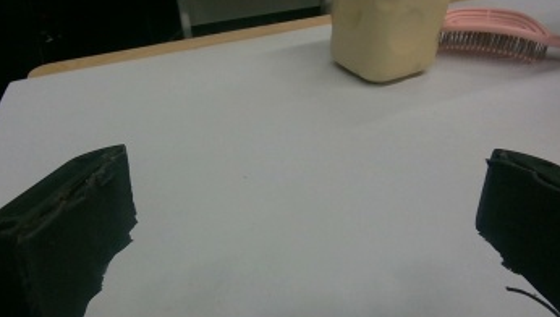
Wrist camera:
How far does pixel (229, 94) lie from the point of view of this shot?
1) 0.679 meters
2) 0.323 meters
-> 2)
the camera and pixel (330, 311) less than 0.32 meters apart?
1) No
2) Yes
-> 2)
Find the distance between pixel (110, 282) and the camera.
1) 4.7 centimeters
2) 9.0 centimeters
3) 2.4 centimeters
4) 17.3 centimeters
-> 4)
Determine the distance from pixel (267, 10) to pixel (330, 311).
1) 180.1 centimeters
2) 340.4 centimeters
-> 1)
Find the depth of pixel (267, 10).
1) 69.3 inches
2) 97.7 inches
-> 1)
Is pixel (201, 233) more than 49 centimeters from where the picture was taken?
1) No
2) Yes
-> 1)
